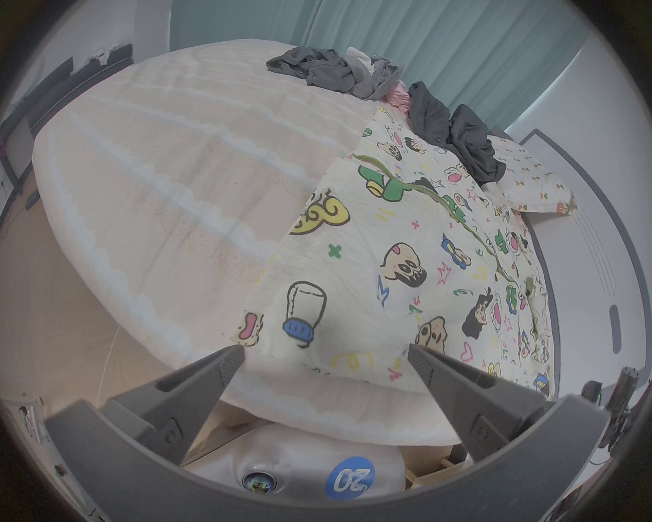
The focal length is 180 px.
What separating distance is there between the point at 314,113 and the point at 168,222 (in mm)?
241

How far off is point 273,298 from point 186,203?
0.095 meters

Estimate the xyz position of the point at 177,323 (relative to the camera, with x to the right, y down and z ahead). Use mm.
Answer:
(-90, 38, 83)

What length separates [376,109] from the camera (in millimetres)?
317

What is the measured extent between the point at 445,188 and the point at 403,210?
0.518 feet

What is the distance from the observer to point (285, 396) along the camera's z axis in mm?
88

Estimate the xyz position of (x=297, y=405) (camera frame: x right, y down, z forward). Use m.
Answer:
(-0.017, 0.088, 0.088)

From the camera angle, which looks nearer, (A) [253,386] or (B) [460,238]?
(A) [253,386]

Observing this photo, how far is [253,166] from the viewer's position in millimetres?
134

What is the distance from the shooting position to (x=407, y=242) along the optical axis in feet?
0.461

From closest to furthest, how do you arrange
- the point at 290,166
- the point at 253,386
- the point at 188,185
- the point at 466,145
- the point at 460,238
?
1. the point at 253,386
2. the point at 188,185
3. the point at 290,166
4. the point at 460,238
5. the point at 466,145

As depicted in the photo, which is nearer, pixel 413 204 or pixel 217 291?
pixel 217 291

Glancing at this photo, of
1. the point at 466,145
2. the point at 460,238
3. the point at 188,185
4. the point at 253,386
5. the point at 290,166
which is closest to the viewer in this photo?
the point at 253,386

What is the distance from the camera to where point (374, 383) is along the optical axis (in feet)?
0.338

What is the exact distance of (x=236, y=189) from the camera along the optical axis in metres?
0.121

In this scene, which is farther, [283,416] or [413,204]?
[413,204]

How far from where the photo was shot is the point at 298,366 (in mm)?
96

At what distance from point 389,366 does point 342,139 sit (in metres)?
0.249

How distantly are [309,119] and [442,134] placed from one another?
306 mm

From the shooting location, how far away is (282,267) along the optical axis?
0.106 metres

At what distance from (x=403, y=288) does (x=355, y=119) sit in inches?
11.22

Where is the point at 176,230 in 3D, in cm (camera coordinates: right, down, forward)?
(-10.1, -2.1, 9.6)

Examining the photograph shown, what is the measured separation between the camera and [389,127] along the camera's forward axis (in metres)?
0.250
